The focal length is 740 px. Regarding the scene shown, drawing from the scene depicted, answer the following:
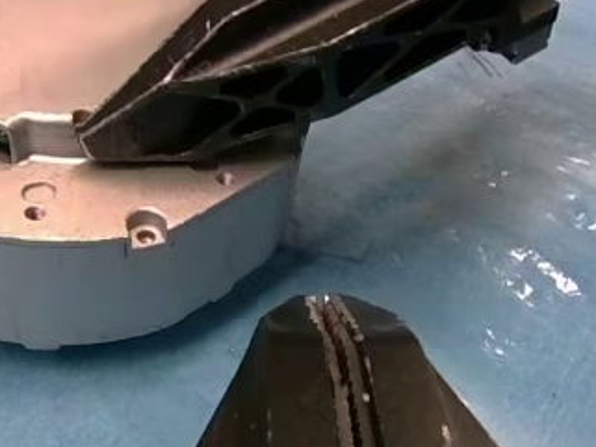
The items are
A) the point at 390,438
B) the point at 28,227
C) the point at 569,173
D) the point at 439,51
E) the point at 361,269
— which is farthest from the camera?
the point at 569,173

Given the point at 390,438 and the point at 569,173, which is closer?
the point at 390,438

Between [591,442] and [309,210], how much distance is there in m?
0.08

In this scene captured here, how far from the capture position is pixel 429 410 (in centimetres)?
6.9

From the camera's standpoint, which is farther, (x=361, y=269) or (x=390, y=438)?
(x=361, y=269)

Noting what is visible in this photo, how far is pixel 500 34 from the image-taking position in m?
0.14

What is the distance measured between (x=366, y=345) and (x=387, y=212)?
10.6 cm

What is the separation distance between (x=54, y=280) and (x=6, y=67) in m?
0.04

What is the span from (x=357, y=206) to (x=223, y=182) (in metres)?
0.06

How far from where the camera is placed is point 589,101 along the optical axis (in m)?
0.25

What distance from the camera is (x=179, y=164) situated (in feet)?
0.41

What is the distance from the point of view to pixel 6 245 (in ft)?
0.35

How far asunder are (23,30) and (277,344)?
0.286 feet

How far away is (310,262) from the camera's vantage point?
0.531 ft

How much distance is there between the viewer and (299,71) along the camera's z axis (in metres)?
0.11

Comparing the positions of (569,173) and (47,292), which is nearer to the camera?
(47,292)

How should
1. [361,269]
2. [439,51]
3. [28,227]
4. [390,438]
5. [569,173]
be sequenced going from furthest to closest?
[569,173] > [361,269] > [439,51] > [28,227] > [390,438]

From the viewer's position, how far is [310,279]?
0.516ft

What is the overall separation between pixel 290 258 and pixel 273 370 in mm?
88

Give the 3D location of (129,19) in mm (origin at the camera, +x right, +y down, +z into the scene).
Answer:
(-32, -38, 138)

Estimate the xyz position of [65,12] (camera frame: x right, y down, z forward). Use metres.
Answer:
(-0.044, -0.040, 0.138)

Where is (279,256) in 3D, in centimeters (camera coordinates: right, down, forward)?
(-0.4, 0.8, 16.1)

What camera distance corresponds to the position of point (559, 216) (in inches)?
7.63
